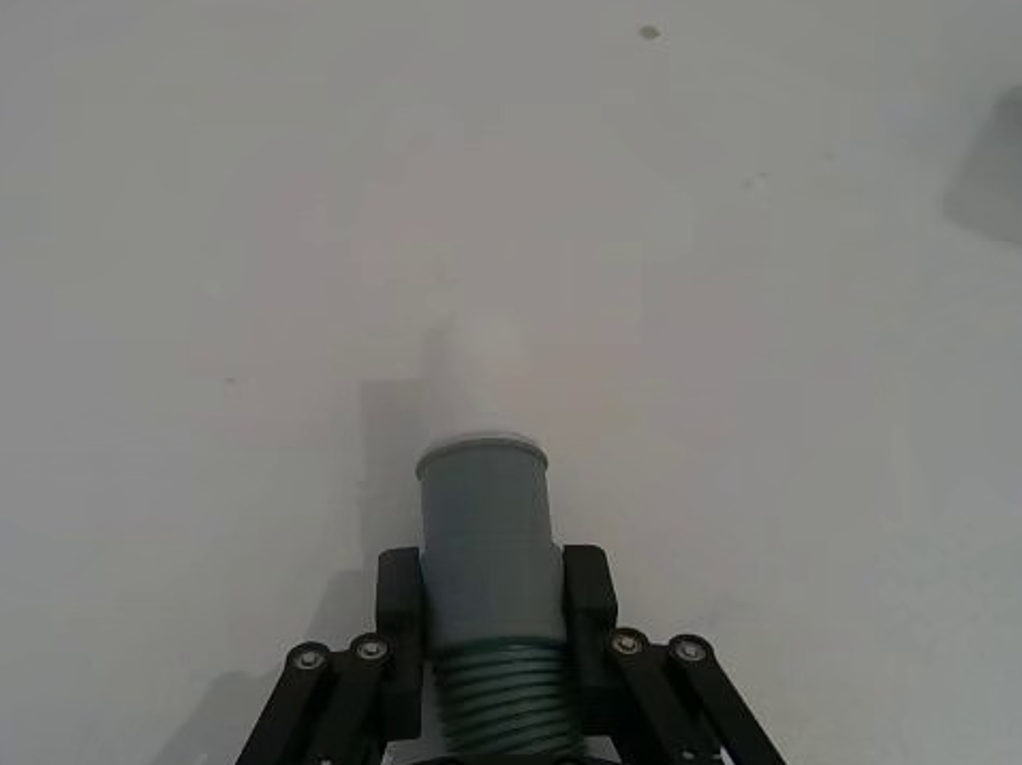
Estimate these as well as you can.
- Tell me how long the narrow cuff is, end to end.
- Best guess, 39 mm.
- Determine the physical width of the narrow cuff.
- 24 mm, roughly.
